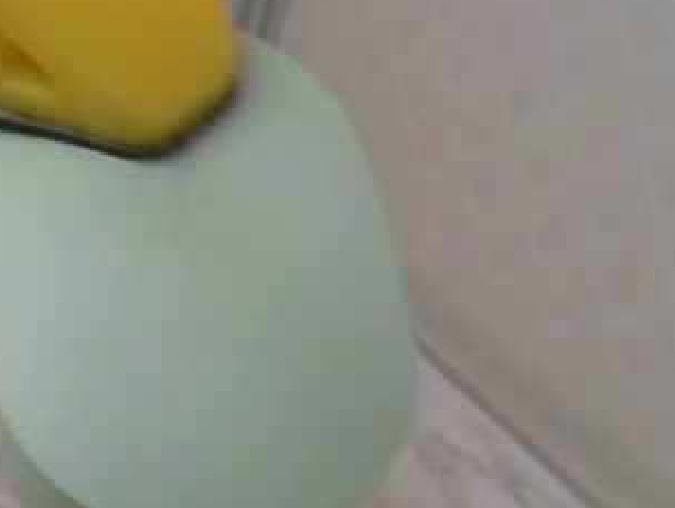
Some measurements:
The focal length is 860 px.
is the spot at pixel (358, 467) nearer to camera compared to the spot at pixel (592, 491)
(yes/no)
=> yes
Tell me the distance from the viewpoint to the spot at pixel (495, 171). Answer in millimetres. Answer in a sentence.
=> Looking through the camera, the spot at pixel (495, 171) is about 657 millimeters away.
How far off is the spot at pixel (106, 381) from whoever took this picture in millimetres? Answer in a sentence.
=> The spot at pixel (106, 381) lies at roughly 66 millimeters from the camera.
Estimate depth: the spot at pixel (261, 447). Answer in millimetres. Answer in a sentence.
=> The estimated depth of the spot at pixel (261, 447) from the camera is 70 millimeters.
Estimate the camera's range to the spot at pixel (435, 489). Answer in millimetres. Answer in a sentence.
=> Relative to the camera, the spot at pixel (435, 489) sits at a depth of 543 millimeters.
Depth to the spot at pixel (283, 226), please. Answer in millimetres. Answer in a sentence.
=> The spot at pixel (283, 226) lies at roughly 78 millimeters from the camera.
